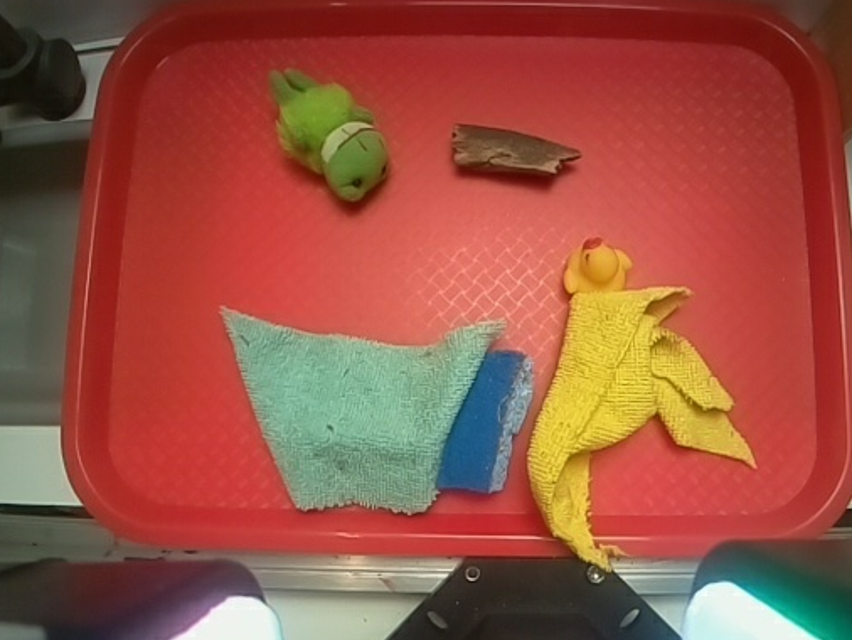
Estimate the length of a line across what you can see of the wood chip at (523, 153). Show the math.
Actual size ≈ 6.4 cm
Edges: (452, 145), (574, 160)
Size in the image = √((574 − 452)² + (160 − 145)²) = 123 px
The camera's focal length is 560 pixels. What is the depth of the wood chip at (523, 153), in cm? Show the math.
Depth = focal length × actual size ÷ size in the image = 560 × 6.4 ÷ 123 = 29.1 cm
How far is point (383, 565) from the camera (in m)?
0.28
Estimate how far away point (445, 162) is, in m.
0.30
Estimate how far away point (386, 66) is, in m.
0.31
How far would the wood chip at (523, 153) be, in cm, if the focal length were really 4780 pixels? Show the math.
Depth = focal length × actual size ÷ size in the image = 4780 × 6.4 ÷ 123 = 248.7 cm
